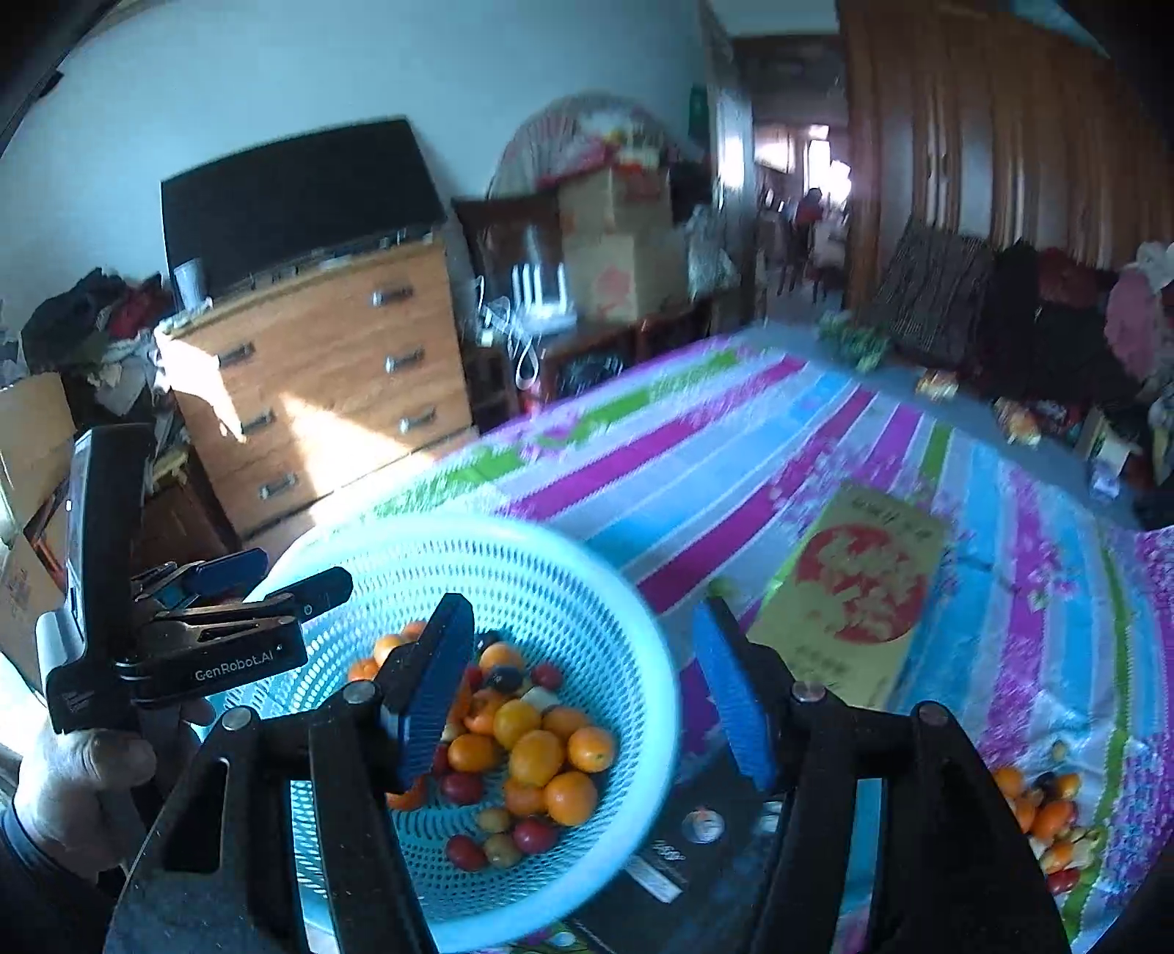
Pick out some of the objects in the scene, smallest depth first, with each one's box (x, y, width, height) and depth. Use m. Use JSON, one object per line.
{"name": "red fruit", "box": [445, 834, 43, 38], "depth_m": 0.223}
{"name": "red fruit", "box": [513, 818, 45, 37], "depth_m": 0.233}
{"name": "orange fruit", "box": [544, 771, 54, 55], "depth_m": 0.239}
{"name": "orange fruit", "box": [503, 777, 43, 41], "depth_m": 0.252}
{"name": "orange fruit", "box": [509, 729, 56, 58], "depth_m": 0.256}
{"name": "orange fruit", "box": [567, 726, 49, 47], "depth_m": 0.260}
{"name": "red fruit", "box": [440, 772, 44, 34], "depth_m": 0.262}
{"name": "orange fruit", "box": [448, 734, 49, 39], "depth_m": 0.281}
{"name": "orange fruit", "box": [493, 699, 49, 51], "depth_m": 0.288}
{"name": "orange fruit", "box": [542, 706, 49, 36], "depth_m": 0.294}
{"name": "orange fruit", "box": [463, 689, 44, 47], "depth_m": 0.312}
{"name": "red fruit", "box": [530, 662, 34, 29], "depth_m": 0.349}
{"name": "orange fruit", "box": [479, 641, 47, 31], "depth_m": 0.357}
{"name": "light blue plastic basket", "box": [224, 515, 455, 439], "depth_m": 0.364}
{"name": "black flat screen television", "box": [161, 118, 284, 181], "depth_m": 0.831}
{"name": "wooden dresser", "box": [157, 243, 314, 296], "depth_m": 0.908}
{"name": "cardboard box", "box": [558, 167, 114, 73], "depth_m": 1.367}
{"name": "cardboard box", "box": [564, 230, 124, 91], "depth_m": 1.497}

